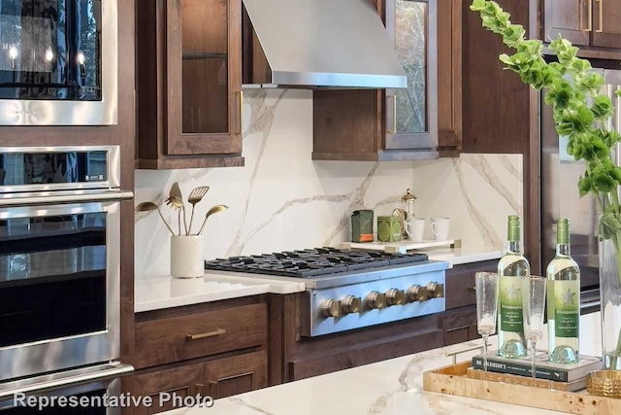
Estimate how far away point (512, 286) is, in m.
2.021
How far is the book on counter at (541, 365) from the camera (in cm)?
202.0
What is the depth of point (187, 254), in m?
3.828
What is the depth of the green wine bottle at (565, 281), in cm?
201.2
